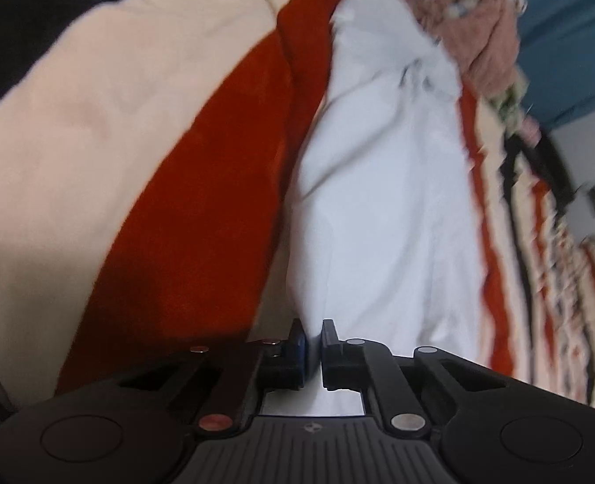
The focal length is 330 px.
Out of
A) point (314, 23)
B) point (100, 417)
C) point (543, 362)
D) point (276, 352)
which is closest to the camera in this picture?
point (100, 417)

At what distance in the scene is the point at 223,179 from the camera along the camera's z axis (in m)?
0.191

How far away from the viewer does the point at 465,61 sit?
97.4cm

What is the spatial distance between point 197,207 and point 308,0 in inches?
13.13

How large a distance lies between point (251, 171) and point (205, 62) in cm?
9.2

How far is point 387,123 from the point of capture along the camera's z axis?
0.960ft

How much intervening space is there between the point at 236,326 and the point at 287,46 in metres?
0.253

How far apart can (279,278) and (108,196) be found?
0.362 ft

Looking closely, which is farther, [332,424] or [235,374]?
[235,374]

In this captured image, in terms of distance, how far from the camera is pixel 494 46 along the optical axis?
0.929m

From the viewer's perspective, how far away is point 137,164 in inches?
6.18

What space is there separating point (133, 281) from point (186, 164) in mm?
73

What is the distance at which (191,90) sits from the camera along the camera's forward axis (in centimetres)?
19.1

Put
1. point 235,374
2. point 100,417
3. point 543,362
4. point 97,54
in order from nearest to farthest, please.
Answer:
point 100,417 < point 235,374 < point 97,54 < point 543,362

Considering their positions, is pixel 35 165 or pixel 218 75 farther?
pixel 218 75

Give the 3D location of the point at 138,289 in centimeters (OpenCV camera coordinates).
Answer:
(-7.7, 2.3, 14.6)

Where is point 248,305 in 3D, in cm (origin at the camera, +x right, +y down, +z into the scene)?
(-2.8, 3.6, 18.5)

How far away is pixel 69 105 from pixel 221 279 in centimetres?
13.1

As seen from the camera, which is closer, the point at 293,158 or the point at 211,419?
the point at 211,419

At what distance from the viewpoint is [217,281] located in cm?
17.6

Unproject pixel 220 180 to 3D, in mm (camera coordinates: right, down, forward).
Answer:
(-46, -36, 190)

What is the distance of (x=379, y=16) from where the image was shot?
40.4cm

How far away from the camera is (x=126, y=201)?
150mm
